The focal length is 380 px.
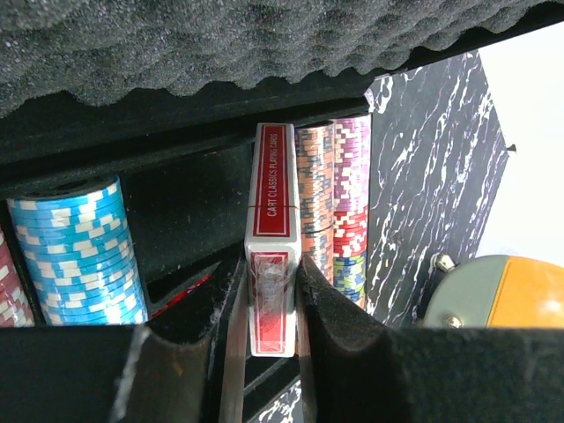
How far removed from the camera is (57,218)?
13.0 cm

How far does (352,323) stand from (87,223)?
10.4 cm

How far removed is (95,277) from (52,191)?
0.035 m

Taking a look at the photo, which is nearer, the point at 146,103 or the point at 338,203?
the point at 146,103

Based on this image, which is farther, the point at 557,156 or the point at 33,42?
the point at 557,156

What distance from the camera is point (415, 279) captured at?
0.539 meters

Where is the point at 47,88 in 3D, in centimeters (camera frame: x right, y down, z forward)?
(-7.1, -3.7, 11.4)

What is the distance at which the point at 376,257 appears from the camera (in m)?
0.428

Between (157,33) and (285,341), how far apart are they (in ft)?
0.374

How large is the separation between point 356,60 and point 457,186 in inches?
16.76

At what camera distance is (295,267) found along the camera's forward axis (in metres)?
0.131

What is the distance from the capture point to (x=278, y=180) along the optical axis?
0.153m

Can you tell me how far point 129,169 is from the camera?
150mm

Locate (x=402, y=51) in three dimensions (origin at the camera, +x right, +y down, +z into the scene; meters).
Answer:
(0.078, -0.104, 0.247)

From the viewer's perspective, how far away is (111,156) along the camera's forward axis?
14.4 centimetres

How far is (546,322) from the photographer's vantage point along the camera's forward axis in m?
0.461

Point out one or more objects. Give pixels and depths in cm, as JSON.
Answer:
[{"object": "red card deck", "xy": [271, 189], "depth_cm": 14.7}]

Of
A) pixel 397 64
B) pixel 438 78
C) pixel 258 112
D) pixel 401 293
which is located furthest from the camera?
pixel 401 293
